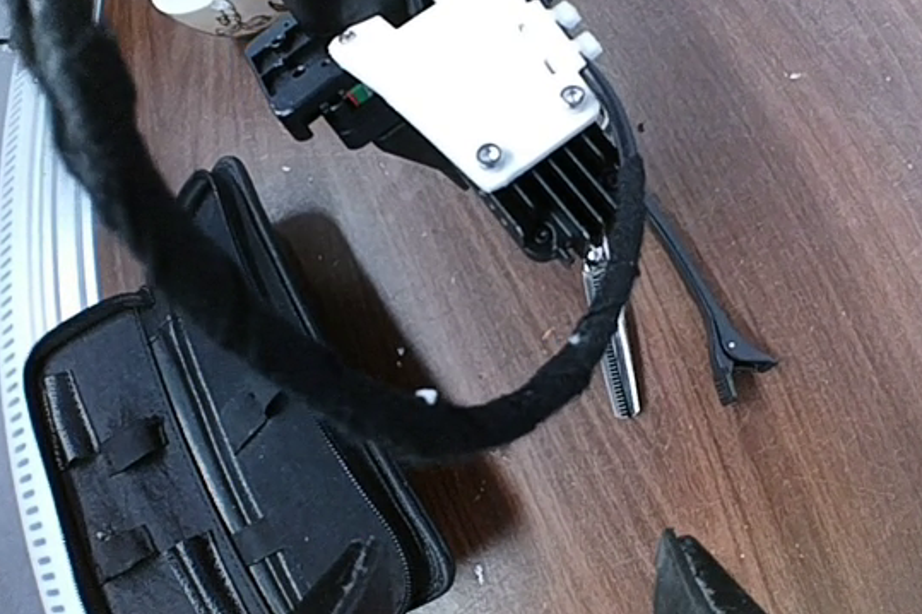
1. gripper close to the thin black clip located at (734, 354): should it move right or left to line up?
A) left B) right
B)
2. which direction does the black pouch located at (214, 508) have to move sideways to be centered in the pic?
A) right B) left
A)
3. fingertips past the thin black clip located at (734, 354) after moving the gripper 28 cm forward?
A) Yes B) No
A)
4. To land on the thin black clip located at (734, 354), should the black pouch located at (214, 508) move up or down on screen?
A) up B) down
A)
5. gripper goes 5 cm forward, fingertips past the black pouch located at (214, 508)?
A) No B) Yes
A)
